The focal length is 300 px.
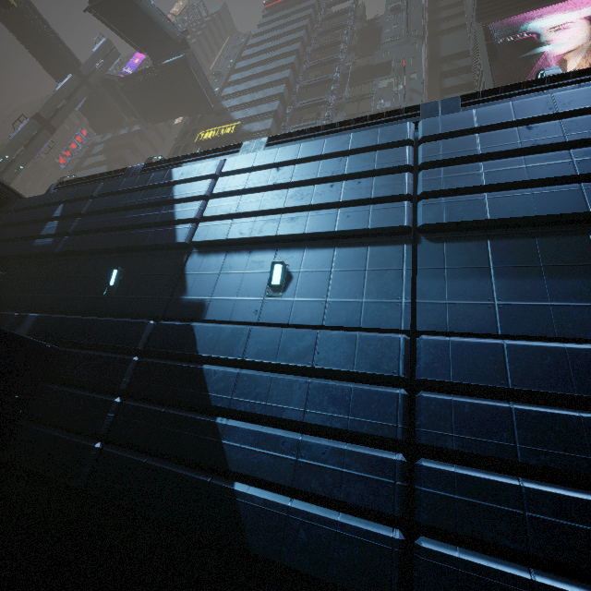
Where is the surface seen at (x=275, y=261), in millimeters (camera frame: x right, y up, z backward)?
(-470, 797, -6988)

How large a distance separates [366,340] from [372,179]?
4.13m

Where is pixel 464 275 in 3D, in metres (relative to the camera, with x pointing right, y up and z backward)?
(3.15, 0.37, -5.52)

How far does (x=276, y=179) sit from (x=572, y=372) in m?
7.58

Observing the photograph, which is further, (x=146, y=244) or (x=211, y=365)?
(x=146, y=244)

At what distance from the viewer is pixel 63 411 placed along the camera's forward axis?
690 centimetres

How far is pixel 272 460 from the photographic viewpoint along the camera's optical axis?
487 centimetres

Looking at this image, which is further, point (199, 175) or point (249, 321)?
point (199, 175)

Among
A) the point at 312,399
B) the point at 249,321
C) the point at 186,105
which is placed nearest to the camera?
the point at 312,399

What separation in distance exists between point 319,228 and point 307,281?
4.42ft

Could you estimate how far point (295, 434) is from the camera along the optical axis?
16.4ft

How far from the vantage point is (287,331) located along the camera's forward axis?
19.5 feet

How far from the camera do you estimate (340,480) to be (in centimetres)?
442

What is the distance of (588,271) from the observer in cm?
486

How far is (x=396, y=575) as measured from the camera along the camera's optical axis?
12.2ft

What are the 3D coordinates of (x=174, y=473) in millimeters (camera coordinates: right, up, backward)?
(-2183, -3196, -5312)

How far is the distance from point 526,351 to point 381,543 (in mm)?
3411

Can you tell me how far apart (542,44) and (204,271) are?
63337 millimetres

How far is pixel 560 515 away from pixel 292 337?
435 centimetres

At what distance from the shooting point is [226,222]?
8273 mm

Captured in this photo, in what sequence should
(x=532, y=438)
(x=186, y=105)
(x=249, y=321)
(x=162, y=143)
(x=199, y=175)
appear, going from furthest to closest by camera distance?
(x=162, y=143)
(x=186, y=105)
(x=199, y=175)
(x=249, y=321)
(x=532, y=438)

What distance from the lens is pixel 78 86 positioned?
37156mm

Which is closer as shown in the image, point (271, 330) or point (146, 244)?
point (271, 330)
